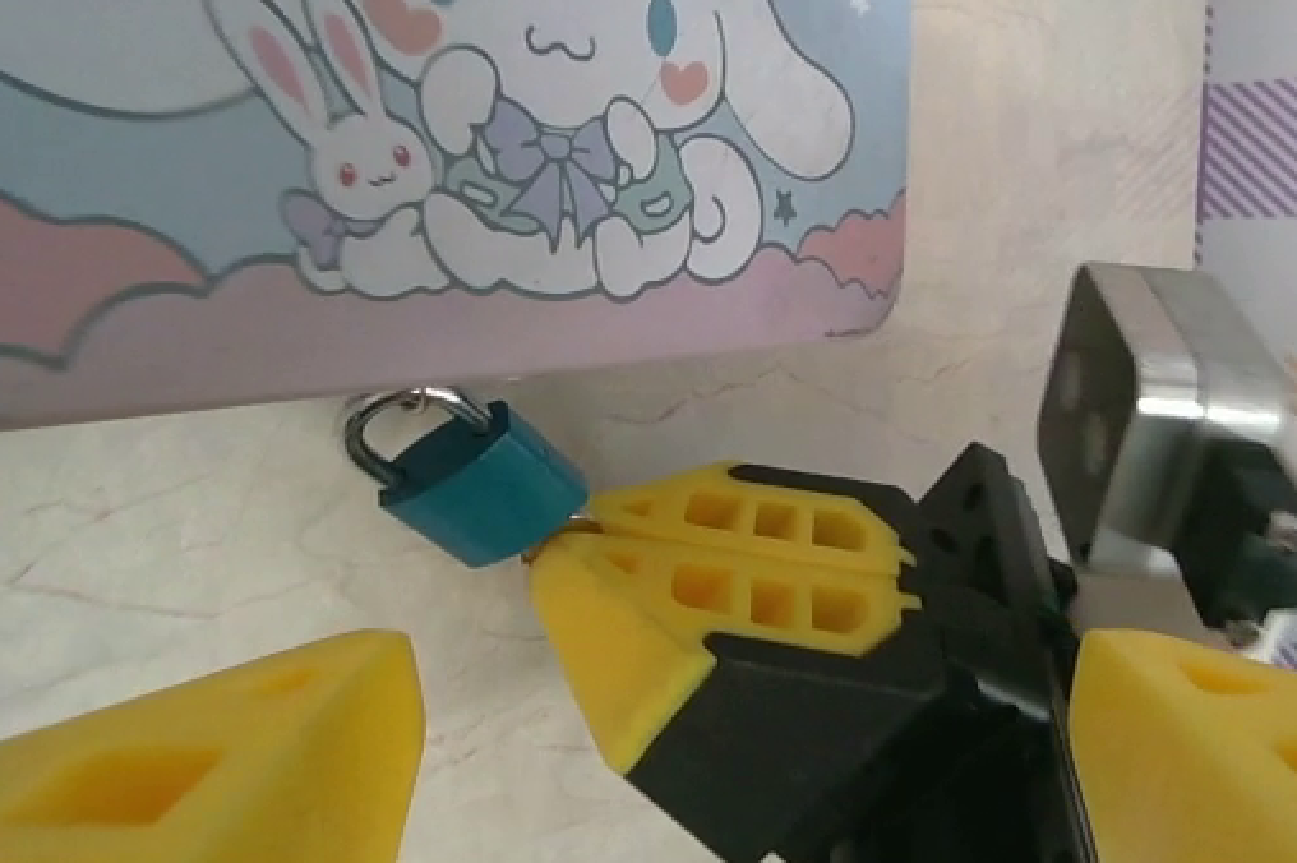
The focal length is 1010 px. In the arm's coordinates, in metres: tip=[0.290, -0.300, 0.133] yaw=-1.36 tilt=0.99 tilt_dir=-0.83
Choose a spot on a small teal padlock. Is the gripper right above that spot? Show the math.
Small teal padlock: pixel (478, 486)
Where the gripper would land: (186, 519)
Gap right in the picture ≈ 0.023 m
Gap up in the picture ≈ 0.006 m
Picture right, in the arm's axes = (cos(yaw), sin(yaw)) = (cos(-1.36), sin(-1.36)) = (0.209, -0.978)
Picture up, in the arm's axes = (-sin(yaw), cos(yaw)) = (0.978, 0.209)
Move = gap right × picture right + gap up × picture up = 0.023 × (0.209, -0.978) + 0.006 × (0.978, 0.209) = (0.011, -0.021) m
Goal = tip + move = (0.290, -0.300) + (0.011, -0.021) = (0.301, -0.321) m
Distance to move = √(0.011² + (-0.021)²) = 0.024 m
Lined up (within 0.02 m)? 0.024 ≥ 0.02, so no
